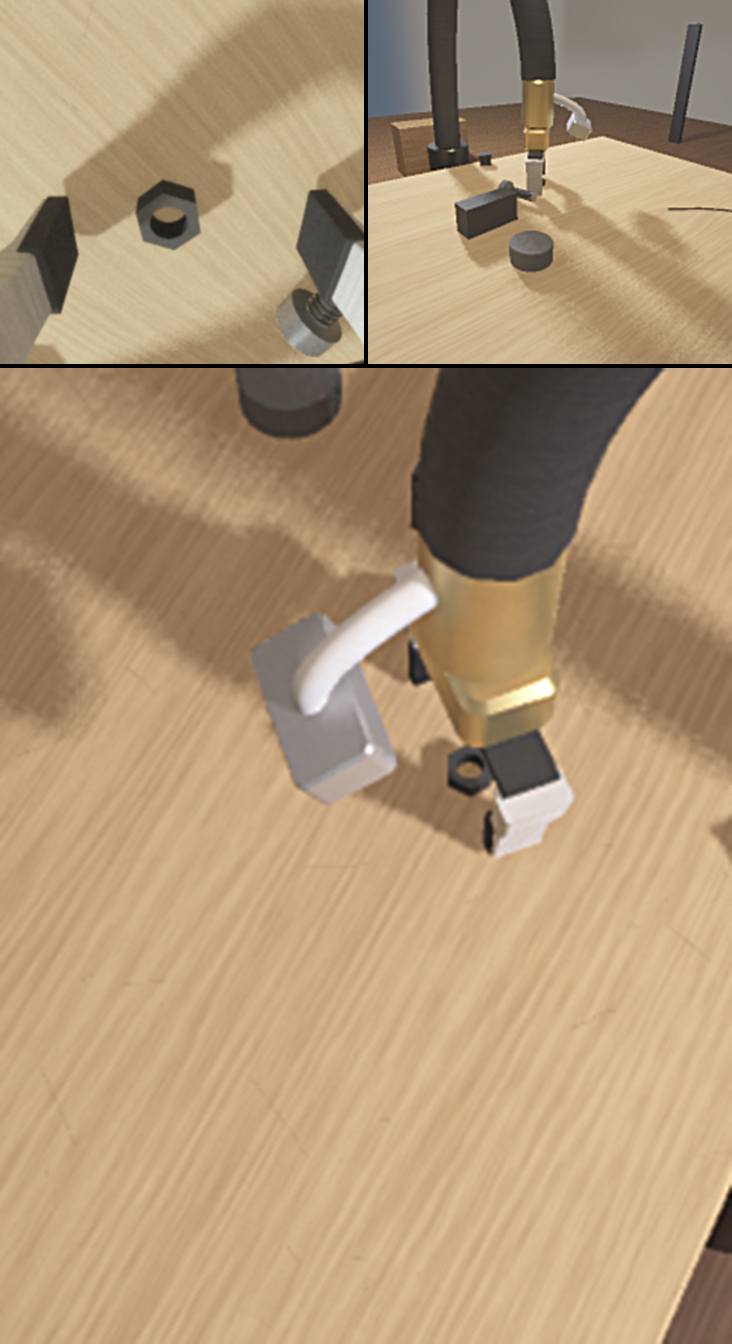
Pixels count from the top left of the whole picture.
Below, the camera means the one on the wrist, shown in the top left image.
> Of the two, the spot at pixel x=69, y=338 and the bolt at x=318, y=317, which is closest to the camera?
bolt at x=318, y=317
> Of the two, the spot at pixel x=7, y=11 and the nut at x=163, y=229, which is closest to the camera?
spot at pixel x=7, y=11
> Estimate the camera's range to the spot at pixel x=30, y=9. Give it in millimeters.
79
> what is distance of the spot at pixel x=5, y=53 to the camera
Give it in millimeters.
84
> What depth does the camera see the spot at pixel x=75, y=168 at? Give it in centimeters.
10.3
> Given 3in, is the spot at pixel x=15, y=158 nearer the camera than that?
no
